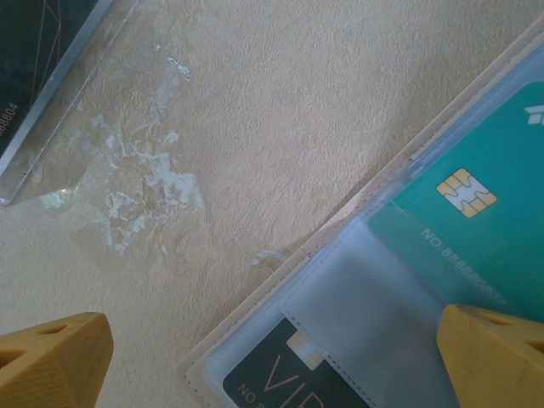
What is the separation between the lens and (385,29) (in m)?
0.11

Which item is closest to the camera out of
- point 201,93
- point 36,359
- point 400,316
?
point 36,359

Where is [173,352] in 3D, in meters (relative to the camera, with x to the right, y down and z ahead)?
(-0.033, 0.053, 0.116)

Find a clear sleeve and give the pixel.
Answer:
[34,68]

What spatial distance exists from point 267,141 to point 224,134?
0.051 feet

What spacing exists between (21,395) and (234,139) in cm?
8.6

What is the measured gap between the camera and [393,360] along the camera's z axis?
9.6cm

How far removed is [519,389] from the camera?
0.215ft

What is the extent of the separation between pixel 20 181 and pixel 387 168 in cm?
13.9

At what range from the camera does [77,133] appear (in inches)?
5.00

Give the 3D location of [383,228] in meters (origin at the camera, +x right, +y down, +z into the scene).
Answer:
(0.034, 0.008, 0.097)

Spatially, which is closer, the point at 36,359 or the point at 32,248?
the point at 36,359

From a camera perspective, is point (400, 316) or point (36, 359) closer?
point (36, 359)

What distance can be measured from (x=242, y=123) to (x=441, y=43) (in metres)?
0.07

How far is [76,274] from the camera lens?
4.91 inches

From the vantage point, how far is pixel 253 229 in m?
0.11

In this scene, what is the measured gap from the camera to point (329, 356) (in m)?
0.10

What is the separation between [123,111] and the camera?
124mm

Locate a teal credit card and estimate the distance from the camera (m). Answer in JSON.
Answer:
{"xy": [476, 178], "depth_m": 0.085}
